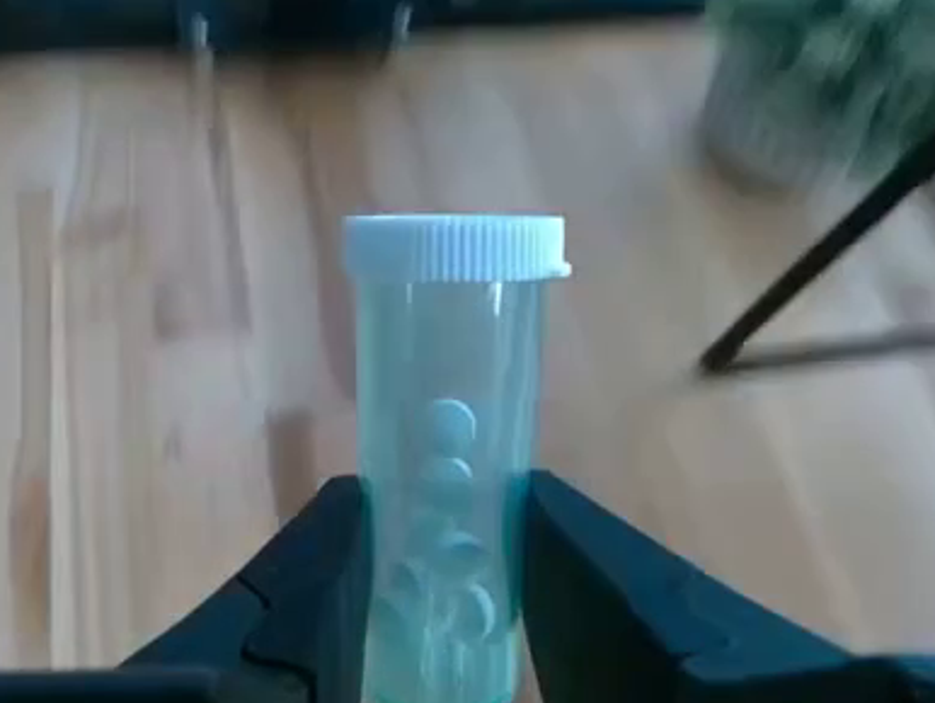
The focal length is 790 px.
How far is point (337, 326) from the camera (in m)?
0.355
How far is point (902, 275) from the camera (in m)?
0.395
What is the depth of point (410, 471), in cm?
9.7
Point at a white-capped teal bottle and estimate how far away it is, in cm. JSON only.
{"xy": [449, 272], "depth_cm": 9.1}
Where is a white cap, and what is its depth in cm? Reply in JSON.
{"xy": [408, 248], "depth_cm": 9.1}
